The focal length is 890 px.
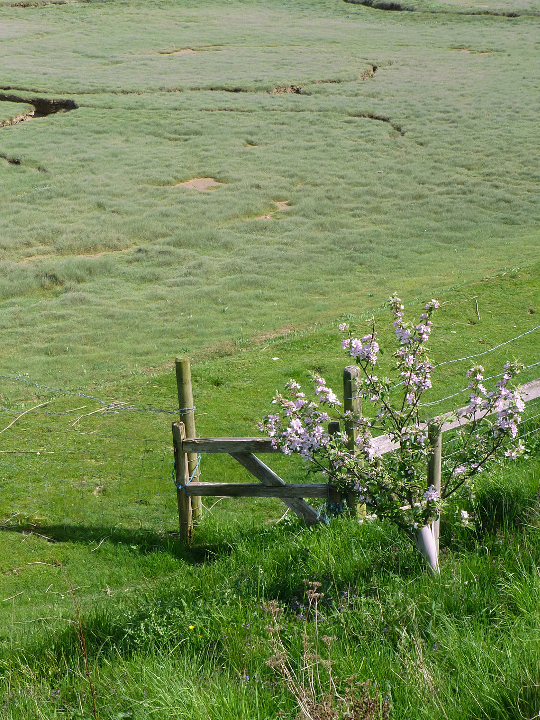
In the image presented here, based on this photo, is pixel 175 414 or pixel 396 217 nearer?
pixel 175 414

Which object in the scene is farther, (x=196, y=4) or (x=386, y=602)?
(x=196, y=4)

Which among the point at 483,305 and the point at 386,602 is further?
the point at 483,305

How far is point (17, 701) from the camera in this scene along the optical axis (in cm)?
485

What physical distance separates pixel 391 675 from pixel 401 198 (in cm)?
2031

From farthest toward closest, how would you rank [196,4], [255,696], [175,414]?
[196,4]
[175,414]
[255,696]

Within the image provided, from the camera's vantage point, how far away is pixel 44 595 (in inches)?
318

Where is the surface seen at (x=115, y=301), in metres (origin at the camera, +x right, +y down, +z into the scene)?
(-2.98, -1.13, 17.28)

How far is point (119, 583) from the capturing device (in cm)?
817

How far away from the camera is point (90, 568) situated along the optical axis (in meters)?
8.52

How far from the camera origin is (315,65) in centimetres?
3918

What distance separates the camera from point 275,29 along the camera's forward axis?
47.8 m

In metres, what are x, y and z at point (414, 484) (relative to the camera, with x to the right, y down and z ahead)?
(1.01, 0.87, 6.20)

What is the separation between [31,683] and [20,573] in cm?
324

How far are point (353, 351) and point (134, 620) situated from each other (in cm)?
241

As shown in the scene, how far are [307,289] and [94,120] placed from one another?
1632 cm

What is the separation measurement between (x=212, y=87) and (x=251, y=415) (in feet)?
86.8

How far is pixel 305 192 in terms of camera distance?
79.0ft

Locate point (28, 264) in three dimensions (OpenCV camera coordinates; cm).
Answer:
(-512, -202, 1908)

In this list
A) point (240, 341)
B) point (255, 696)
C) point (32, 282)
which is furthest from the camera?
point (32, 282)

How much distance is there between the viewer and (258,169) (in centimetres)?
2608

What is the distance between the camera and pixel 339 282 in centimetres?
1803

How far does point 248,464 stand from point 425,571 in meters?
2.66
